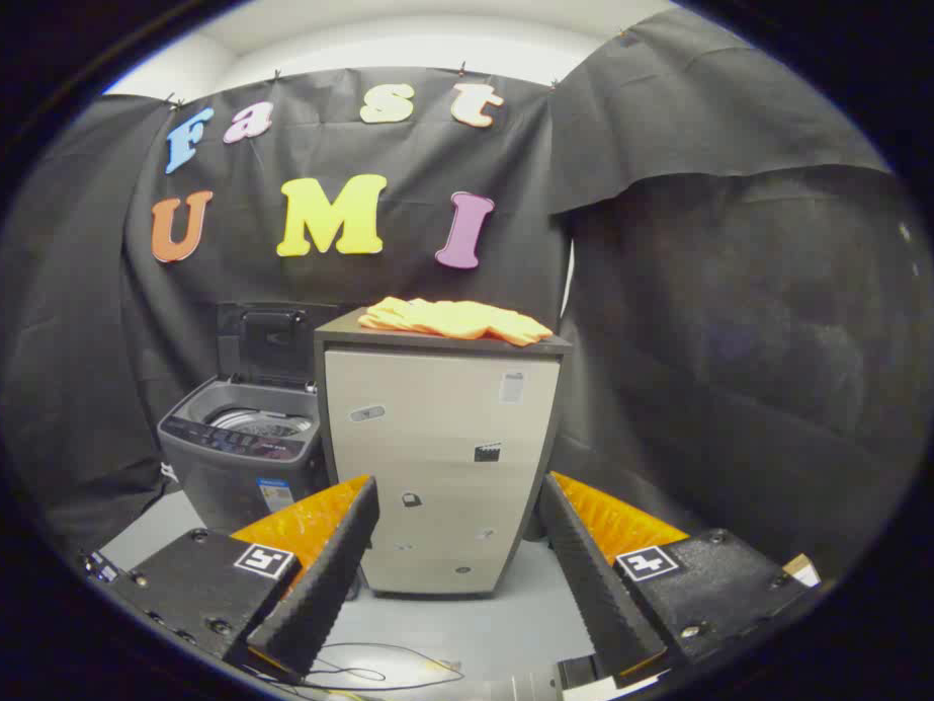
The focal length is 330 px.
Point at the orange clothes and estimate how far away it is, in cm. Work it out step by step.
Pixel: (454, 319)
Opposite edges: (366, 310), (550, 329)
Size in pixels = √((550 − 366)² + (329 − 310)²) = 185 px
Physical size ≈ 30.2 cm
Depth = focal length × physical size ÷ size in pixels = 330 × 30.2 ÷ 185 = 53.9 cm
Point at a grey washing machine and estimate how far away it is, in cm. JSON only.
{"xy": [242, 456], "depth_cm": 42.6}
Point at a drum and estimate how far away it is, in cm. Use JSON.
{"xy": [261, 421], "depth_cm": 65.9}
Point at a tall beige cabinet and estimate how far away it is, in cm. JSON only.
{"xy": [439, 460], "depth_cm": 50.2}
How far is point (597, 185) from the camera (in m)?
0.669
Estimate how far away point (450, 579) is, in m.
0.632
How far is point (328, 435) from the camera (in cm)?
45.7
